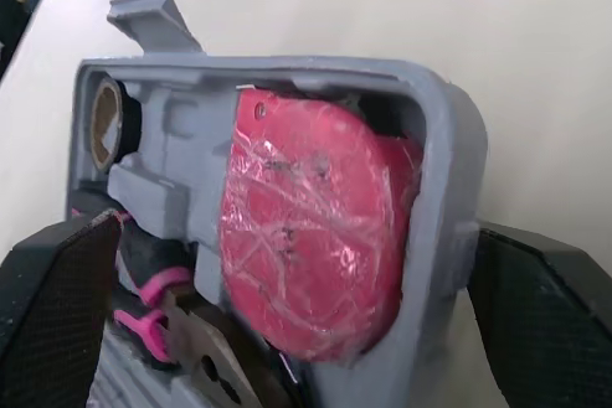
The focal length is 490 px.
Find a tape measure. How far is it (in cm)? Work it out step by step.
Pixel: (313, 230)
Edge pixels: (294, 356), (334, 102)
Apparent size = √((334 − 294)² + (356 − 102)²) = 257 px
Real size ≈ 5.3 cm
Distance = focal length × real size ÷ apparent size = 490 × 5.3 ÷ 257 = 10.1 cm
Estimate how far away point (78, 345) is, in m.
0.077
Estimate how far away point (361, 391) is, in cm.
9.4
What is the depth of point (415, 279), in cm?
8.0
